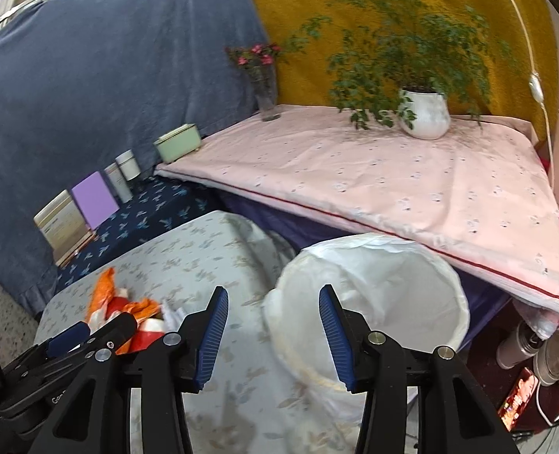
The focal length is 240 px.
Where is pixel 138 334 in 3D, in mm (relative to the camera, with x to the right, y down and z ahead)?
(-190, 144, 262)

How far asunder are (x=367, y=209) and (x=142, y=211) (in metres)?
0.80

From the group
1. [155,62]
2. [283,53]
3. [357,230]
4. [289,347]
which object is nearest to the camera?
[289,347]

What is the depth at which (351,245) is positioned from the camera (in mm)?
361

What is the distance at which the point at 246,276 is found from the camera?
379 millimetres

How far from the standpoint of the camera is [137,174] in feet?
3.17

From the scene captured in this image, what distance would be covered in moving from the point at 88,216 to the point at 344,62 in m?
1.11

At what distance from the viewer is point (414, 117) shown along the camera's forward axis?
515mm

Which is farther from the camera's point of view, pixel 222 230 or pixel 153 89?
pixel 153 89

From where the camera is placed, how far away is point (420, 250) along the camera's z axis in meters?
0.31

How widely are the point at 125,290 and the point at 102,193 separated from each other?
0.75 meters

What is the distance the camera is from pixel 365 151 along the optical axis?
56.2cm

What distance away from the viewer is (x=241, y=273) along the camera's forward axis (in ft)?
1.26

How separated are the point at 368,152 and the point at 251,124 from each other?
73.1 cm

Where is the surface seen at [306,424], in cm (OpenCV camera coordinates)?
(2.9, 19.9, 18.2)

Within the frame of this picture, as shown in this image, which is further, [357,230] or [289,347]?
[357,230]

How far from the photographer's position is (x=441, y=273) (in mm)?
273

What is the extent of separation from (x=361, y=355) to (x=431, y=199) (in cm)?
38.0

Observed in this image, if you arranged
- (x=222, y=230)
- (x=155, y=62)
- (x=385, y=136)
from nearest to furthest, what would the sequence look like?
(x=222, y=230) → (x=385, y=136) → (x=155, y=62)

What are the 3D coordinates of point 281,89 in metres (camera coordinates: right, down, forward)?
(0.013, -0.721, 1.121)

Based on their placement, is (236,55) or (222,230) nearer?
(222,230)

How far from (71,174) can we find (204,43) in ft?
2.86

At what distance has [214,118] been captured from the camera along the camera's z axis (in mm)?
1127
